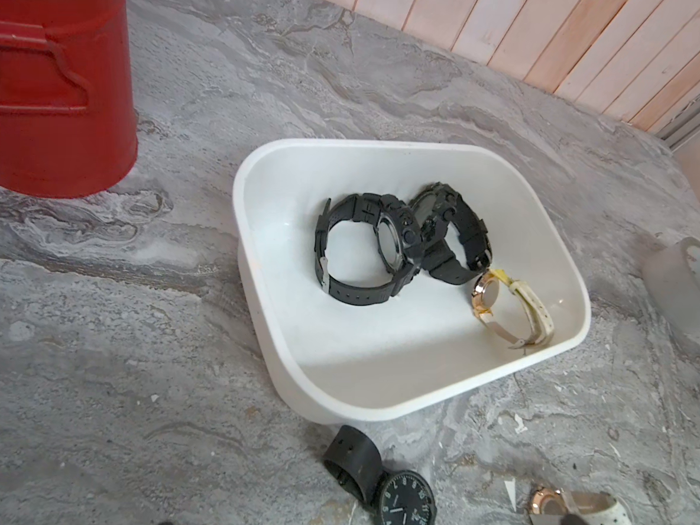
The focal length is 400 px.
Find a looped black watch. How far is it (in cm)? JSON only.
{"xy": [373, 209], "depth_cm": 28.4}
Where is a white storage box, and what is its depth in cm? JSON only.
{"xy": [373, 362], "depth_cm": 26.8}
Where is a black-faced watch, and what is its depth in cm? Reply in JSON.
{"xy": [393, 492], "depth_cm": 23.3}
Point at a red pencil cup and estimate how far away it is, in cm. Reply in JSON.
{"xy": [19, 52], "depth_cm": 16.0}
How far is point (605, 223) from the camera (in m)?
0.483
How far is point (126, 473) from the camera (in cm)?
19.2
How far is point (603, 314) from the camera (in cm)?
40.5
